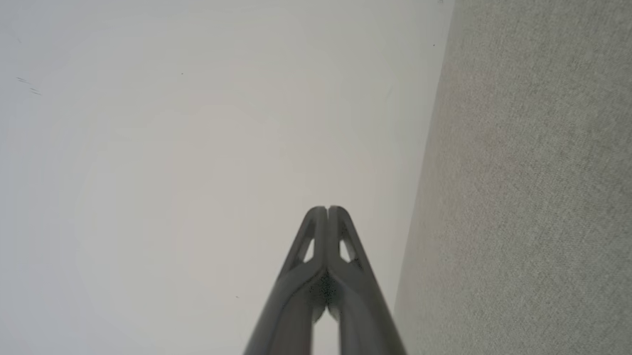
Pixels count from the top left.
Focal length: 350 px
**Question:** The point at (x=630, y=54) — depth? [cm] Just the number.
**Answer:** 13.4

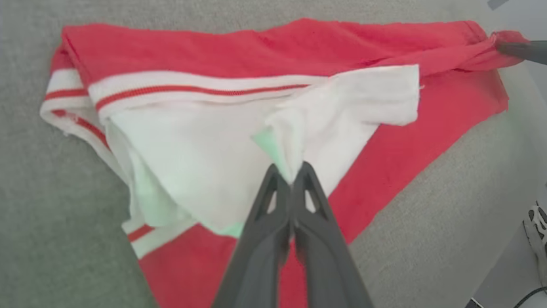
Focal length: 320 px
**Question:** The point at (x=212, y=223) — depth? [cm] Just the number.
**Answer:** 13.9

